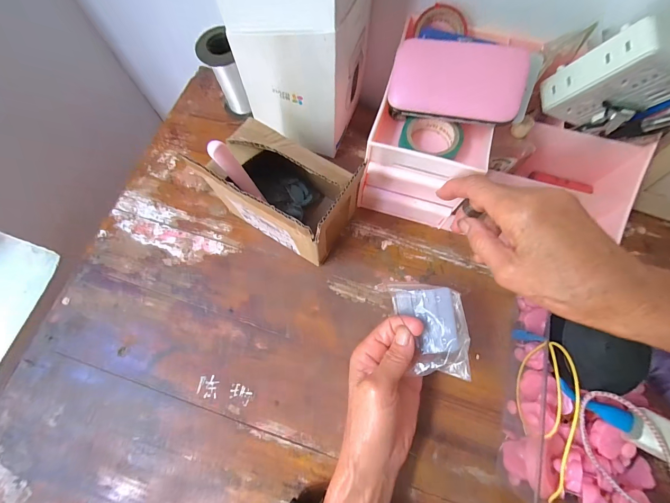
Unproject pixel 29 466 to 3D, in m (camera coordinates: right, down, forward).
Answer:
(-0.282, 0.199, 0.287)

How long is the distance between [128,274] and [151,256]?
0.096 ft

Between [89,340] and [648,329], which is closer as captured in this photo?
[648,329]

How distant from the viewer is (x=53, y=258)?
1.695ft

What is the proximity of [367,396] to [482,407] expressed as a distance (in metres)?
0.139

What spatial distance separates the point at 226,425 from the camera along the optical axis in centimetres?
30.2

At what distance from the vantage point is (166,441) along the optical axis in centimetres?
29.8

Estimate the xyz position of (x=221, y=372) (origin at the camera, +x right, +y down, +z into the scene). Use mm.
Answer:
(-116, 124, 318)

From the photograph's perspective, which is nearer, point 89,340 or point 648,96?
point 648,96

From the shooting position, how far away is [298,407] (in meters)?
0.306

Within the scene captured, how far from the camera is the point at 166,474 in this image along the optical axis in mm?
289

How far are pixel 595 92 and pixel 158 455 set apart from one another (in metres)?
0.513

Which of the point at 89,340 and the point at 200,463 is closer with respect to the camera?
the point at 200,463

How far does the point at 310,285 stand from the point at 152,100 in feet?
1.641

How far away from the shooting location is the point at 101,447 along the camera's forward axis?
0.959ft

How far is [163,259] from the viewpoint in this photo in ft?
1.158

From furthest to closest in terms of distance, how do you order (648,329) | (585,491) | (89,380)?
(89,380) → (585,491) → (648,329)

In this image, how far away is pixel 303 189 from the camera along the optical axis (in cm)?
35.5

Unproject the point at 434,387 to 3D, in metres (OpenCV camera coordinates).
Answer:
(0.100, 0.136, 0.312)

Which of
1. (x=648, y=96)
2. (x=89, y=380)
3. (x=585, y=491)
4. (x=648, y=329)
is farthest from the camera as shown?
(x=89, y=380)

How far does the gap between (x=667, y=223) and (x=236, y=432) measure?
20.92 inches

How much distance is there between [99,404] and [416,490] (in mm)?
316

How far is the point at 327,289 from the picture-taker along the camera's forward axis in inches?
13.44
